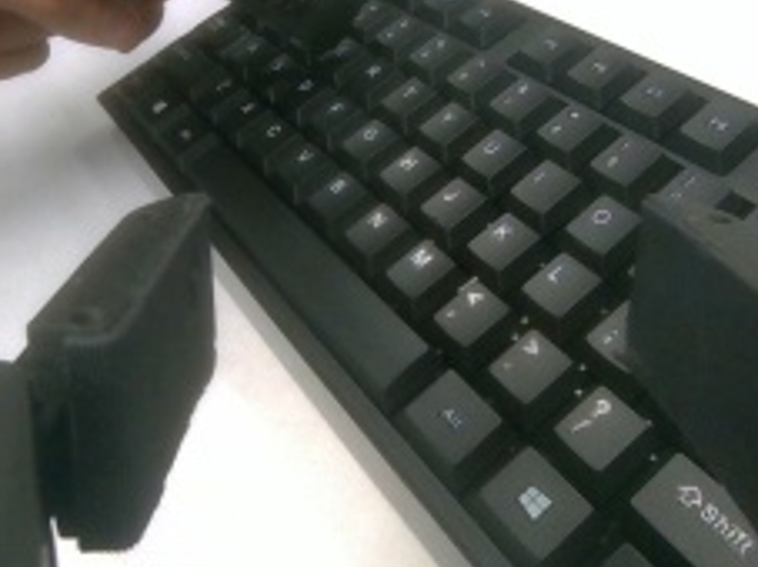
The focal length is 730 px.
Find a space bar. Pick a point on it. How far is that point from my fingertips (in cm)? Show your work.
Where the fingertips would meet: pixel (413, 236), depth ≈ 11.2 cm
Space bar: pixel (358, 328), depth ≈ 17.6 cm
Forward = object depth − fingertip depth = 17.6 − 11.2 = 6.4 cm
Right of the fingertips ≈ -0.8 cm
Down from the fingertips ≈ 2.6 cm
Total distance = √(forward² + right² + down²) = √(6.4² + (-0.8)² + 2.6²) = 7.0 cm
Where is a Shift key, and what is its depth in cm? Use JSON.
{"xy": [699, 541], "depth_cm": 12.4}
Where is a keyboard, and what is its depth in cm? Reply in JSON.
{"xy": [429, 161], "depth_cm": 20.3}
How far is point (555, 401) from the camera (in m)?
0.150
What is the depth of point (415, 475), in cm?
15.2
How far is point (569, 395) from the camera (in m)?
0.151
